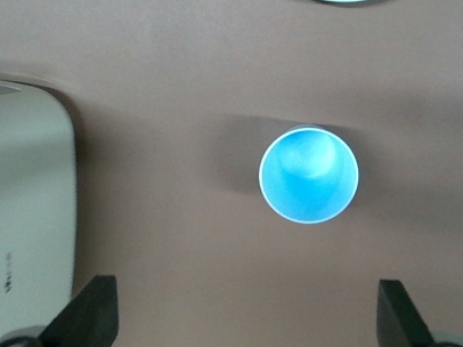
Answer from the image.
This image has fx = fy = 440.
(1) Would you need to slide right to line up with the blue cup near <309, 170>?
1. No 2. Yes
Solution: 2.
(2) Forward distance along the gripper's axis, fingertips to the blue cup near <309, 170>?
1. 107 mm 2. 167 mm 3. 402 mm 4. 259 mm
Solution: 4.
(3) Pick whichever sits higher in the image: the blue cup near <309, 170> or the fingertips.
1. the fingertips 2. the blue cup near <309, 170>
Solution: 2.
